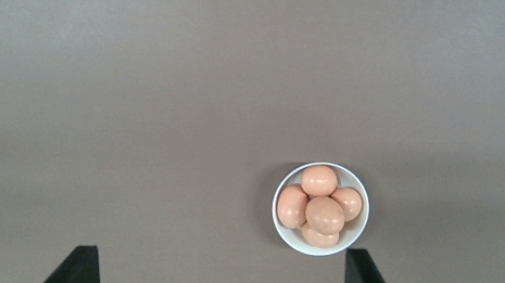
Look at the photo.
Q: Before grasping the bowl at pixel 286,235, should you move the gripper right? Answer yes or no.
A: Yes.
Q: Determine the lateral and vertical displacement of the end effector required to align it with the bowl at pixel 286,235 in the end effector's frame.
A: Right 5.4cm, down 14.4cm.
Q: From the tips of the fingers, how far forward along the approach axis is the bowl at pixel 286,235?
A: About 34.3cm.
